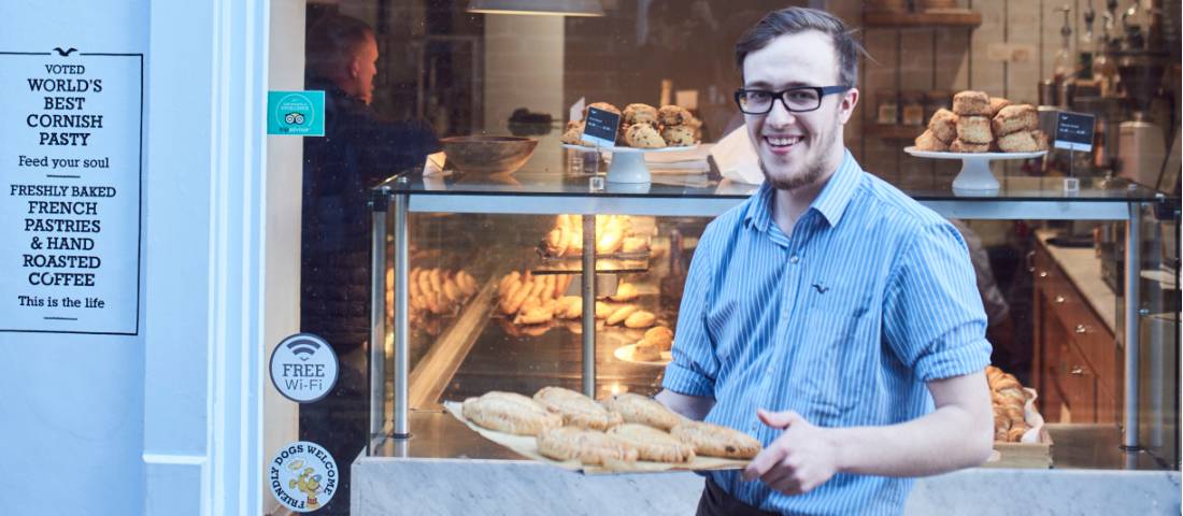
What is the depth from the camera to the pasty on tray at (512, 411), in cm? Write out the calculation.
Opposite edges: (462, 402), (562, 424)
Physical size across the view ≈ 16.7 cm
Size in pixels = √((562 - 462)² + (424 - 402)²) = 102 px
Focal length ≈ 1460 px
Depth = focal length · physical size / size in pixels = 1460 · 16.7 / 102 = 239.0 cm
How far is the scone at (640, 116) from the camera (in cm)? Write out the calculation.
Opposite edges: (621, 115), (658, 114)
Physical size across the view ≈ 9.6 cm
Size in pixels = √((658 - 621)² + (115 - 114)²) = 37 px
Depth = focal length · physical size / size in pixels = 1460 · 9.6 / 37 = 378.8 cm
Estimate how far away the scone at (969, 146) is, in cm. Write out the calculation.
Opposite edges: (950, 145), (991, 148)
Physical size across the view ≈ 10.2 cm
Size in pixels = √((991 - 950)² + (148 - 145)²) = 41 px
Depth = focal length · physical size / size in pixels = 1460 · 10.2 / 41 = 363.2 cm
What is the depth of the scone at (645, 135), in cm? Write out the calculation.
Opposite edges: (623, 138), (665, 141)
Physical size across the view ≈ 10.5 cm
Size in pixels = √((665 - 623)² + (141 - 138)²) = 42 px
Depth = focal length · physical size / size in pixels = 1460 · 10.5 / 42 = 365.0 cm
